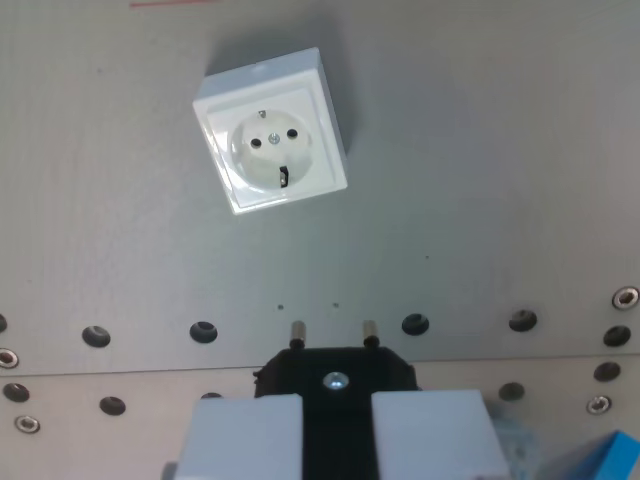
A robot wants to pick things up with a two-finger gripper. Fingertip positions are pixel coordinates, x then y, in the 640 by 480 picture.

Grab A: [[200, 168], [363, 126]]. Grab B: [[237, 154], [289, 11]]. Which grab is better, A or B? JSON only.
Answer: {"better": "A", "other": "finger_hits_object"}

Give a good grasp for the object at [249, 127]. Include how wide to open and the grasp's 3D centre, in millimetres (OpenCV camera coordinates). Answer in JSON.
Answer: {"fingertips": [[198, 147], [353, 108]], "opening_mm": 83, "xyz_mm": [-24, -64, 314]}

